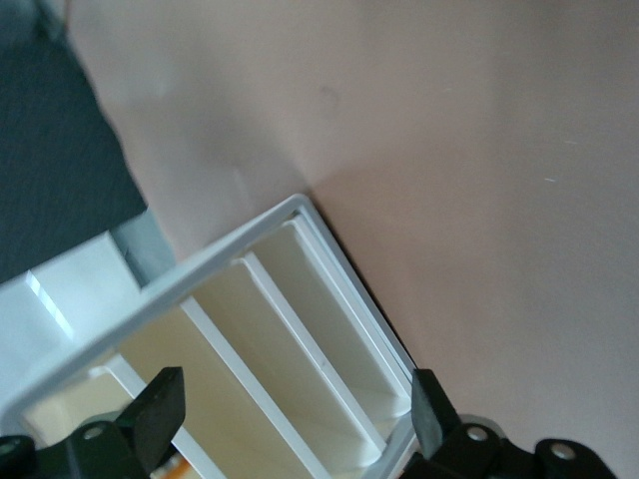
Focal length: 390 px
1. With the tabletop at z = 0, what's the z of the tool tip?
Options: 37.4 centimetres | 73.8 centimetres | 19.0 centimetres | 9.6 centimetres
19.0 centimetres
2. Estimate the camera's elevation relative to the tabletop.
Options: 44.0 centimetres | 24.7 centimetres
24.7 centimetres
